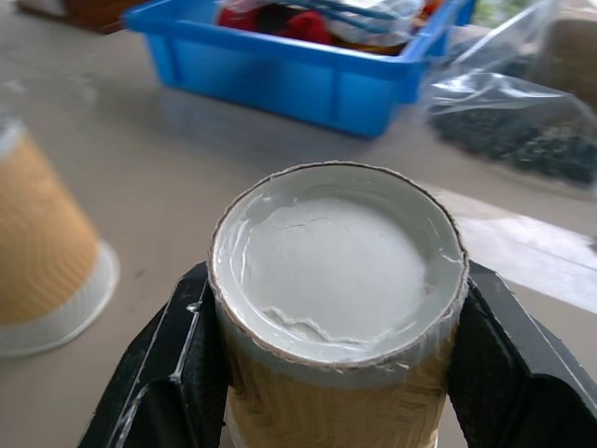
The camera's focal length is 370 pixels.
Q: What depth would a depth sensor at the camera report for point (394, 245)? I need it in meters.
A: Point (394, 245) lies at roughly 0.08 meters from the camera.
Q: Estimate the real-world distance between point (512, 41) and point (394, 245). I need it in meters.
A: A string stretched from point (512, 41) to point (394, 245) would measure 0.26 meters.
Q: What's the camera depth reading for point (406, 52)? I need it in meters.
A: In this image, the depth of point (406, 52) is roughly 0.23 meters.
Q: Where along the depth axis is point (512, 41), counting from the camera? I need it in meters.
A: The camera is separated from point (512, 41) by 0.26 meters.
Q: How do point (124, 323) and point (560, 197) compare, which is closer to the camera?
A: Of point (124, 323) and point (560, 197), the lower depth value goes to point (124, 323).
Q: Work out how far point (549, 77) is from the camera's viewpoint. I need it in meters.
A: The depth of point (549, 77) is 0.25 meters.
